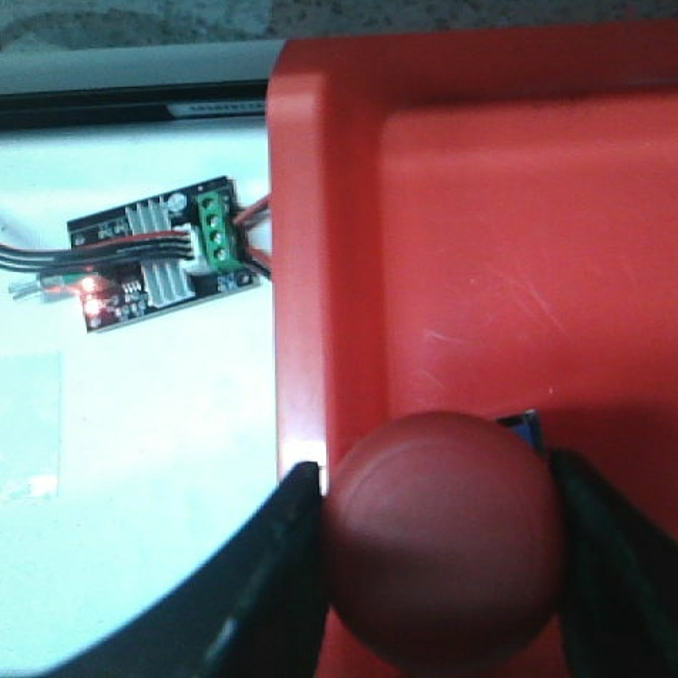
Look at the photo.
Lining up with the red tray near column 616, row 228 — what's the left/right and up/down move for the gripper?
4.8 cm to the right; 2.6 cm up

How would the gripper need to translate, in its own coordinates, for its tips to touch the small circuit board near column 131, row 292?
8.9 cm to the left; 0.7 cm up; 9.4 cm forward

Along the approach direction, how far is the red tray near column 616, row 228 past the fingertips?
9.5 cm

